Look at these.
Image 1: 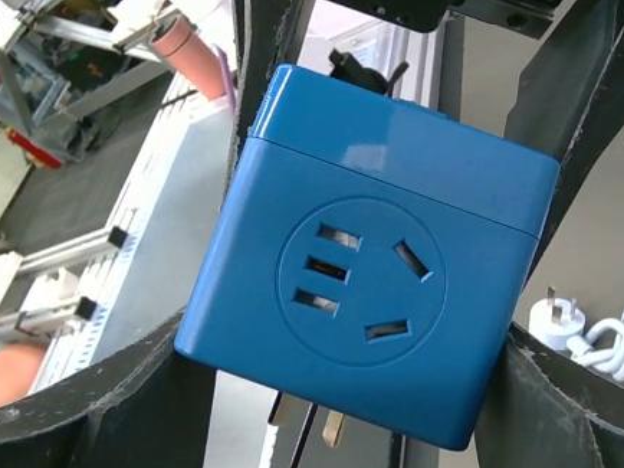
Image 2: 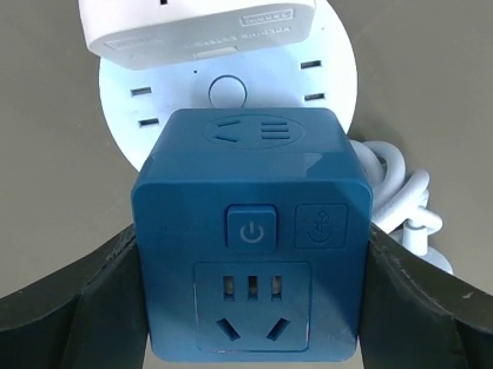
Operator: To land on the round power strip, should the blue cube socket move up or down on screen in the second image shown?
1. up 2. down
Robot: 1. up
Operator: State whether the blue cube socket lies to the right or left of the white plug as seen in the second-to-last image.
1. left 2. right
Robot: 1. left
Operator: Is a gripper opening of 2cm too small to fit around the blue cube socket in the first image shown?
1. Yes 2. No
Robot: 1. Yes
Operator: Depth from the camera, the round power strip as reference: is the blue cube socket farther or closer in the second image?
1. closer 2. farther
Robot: 1. closer
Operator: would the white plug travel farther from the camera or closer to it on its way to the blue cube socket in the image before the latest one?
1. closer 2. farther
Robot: 1. closer
